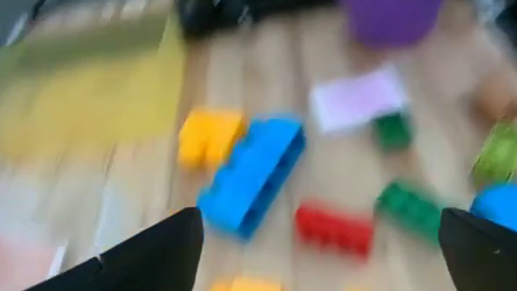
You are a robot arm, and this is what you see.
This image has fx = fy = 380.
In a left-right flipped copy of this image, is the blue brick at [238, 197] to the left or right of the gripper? right
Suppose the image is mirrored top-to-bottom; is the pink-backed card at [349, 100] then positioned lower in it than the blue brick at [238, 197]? yes
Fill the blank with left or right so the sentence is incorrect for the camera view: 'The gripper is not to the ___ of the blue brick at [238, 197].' right
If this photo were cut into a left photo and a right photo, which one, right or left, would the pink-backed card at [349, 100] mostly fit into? right
